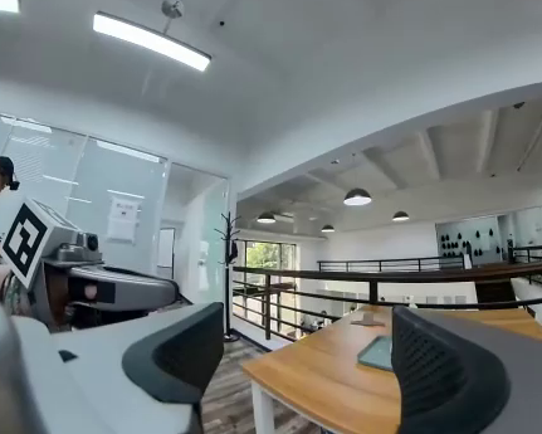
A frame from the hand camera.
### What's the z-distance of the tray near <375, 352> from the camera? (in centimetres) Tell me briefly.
From the lens, the tray near <375, 352> is about 53.1 centimetres away.

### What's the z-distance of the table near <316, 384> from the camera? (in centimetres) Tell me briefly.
From the lens, the table near <316, 384> is about 41.9 centimetres away.

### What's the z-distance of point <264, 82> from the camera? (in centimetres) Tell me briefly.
From the lens, point <264, 82> is about 258.6 centimetres away.

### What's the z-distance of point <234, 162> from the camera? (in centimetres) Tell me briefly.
From the lens, point <234, 162> is about 317.0 centimetres away.

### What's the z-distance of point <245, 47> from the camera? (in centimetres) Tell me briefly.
From the lens, point <245, 47> is about 206.9 centimetres away.

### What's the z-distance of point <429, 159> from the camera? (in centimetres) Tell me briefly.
From the lens, point <429, 159> is about 390.6 centimetres away.

